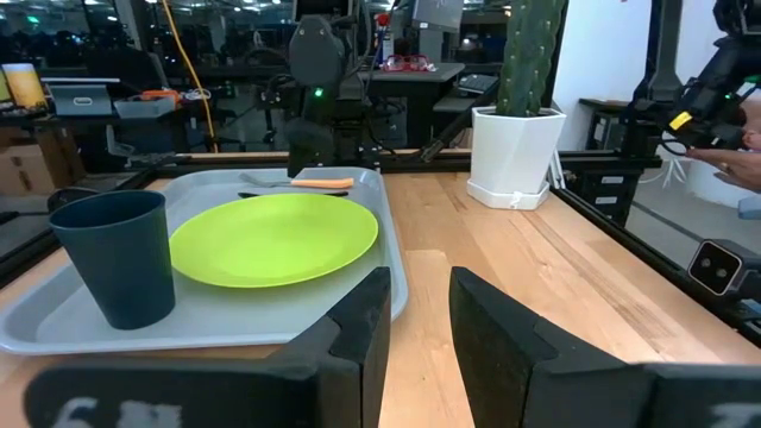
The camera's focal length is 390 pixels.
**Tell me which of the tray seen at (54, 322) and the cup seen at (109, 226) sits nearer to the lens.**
the cup

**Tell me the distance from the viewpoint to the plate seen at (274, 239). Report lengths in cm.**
48.5 cm

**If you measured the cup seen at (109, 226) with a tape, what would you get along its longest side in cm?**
11.8 cm

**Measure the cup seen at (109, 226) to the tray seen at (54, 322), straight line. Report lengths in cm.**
14.1 cm

